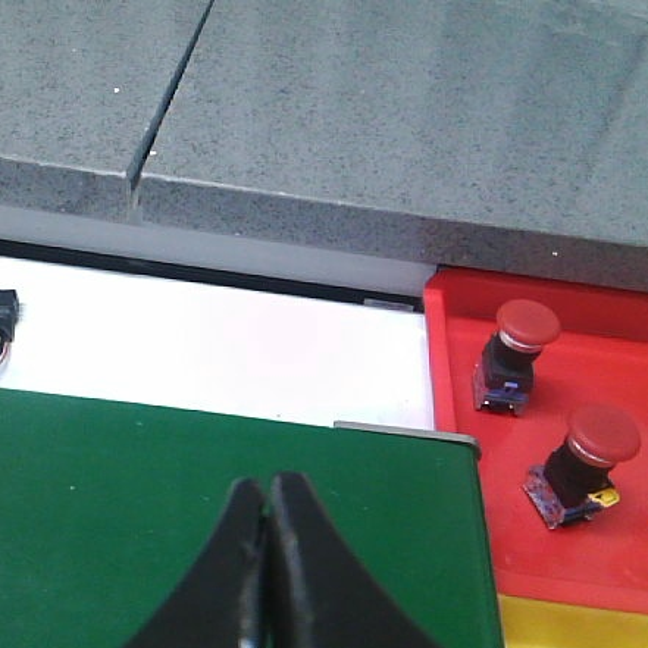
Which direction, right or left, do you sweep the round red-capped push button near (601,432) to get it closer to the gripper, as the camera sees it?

Left.

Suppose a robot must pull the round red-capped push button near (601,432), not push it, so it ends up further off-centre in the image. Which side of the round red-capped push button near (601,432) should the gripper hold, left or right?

Right.

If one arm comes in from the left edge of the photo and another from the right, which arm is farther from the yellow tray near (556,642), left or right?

Left.

